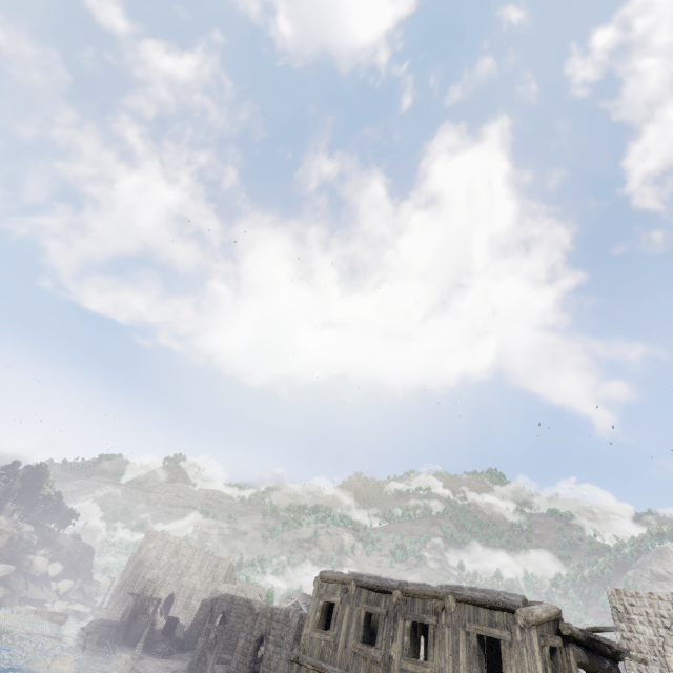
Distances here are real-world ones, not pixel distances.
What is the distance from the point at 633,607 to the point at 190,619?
68.6m

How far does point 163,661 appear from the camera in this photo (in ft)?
113

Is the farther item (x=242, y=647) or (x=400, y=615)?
(x=242, y=647)

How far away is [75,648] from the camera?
4047 cm

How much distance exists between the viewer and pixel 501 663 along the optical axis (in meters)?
10.8

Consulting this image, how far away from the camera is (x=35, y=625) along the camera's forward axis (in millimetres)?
45094

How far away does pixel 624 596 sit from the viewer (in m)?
19.9

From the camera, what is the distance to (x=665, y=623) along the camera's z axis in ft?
59.9

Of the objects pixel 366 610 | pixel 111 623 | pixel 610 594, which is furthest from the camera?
pixel 111 623

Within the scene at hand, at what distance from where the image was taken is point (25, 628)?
145ft

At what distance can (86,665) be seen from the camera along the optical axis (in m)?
34.9

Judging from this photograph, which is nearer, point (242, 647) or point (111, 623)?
point (242, 647)

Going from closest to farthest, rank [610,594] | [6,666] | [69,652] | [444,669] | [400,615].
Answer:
1. [444,669]
2. [400,615]
3. [610,594]
4. [6,666]
5. [69,652]

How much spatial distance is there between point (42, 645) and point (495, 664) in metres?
54.9

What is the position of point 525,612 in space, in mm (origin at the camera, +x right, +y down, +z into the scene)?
(5303, 7755, 9453)

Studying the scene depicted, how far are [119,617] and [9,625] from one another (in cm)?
1282

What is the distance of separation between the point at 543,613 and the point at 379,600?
220 inches

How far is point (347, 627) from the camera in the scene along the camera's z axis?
1291 centimetres

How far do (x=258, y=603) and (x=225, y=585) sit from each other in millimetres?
20439

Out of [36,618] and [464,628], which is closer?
[464,628]

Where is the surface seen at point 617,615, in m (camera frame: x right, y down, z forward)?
(16.48, 16.36, 19.72)

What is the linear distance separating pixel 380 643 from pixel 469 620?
3.51 meters

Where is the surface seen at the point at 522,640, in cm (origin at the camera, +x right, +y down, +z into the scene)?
(508, 834, 922)
